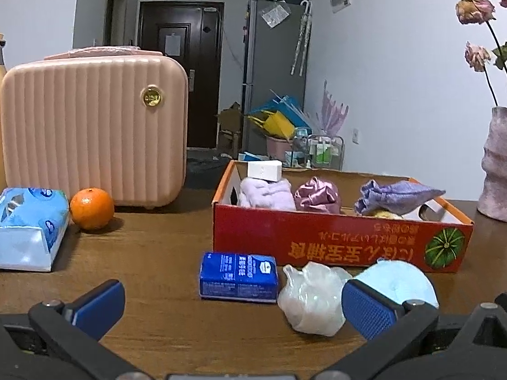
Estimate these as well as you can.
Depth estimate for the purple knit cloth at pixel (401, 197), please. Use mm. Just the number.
386
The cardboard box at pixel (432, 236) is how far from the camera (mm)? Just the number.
351
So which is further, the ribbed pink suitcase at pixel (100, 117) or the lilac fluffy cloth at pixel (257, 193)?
ribbed pink suitcase
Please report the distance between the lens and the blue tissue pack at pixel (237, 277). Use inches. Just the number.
12.1
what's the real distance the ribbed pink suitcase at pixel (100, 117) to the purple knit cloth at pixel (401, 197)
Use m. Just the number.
0.417
